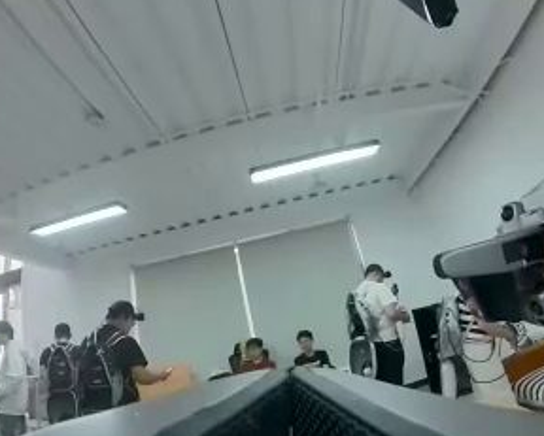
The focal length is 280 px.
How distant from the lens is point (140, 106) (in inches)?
72.85

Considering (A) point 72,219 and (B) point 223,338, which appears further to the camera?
(B) point 223,338

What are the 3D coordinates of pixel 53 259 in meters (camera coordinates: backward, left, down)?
(-3.723, 3.329, 0.623)

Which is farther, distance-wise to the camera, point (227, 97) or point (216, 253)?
point (216, 253)

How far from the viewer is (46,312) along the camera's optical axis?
3896 mm

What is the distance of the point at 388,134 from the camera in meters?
2.819

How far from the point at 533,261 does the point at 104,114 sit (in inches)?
90.31

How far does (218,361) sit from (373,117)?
3601 mm

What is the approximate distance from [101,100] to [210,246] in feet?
8.723

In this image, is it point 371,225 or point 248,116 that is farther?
point 371,225

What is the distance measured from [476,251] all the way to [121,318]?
7.185ft

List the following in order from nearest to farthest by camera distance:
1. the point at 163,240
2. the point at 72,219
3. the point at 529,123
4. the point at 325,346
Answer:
the point at 529,123 < the point at 72,219 < the point at 325,346 < the point at 163,240

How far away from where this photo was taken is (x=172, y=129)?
216.7cm

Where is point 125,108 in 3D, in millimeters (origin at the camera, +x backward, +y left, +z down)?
(-1825, 1036, -778)

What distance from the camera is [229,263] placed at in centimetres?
408.1

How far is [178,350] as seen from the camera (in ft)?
12.414

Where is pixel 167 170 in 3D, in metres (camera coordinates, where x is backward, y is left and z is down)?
(-2.673, 1.022, -0.463)

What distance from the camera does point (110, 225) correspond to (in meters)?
3.520

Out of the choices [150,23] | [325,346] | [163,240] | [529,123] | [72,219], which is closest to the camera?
[150,23]

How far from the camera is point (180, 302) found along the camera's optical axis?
13.012 ft

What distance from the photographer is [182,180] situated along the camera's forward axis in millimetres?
2906

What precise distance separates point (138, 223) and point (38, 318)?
104.37 inches

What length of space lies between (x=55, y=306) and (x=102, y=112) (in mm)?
3853
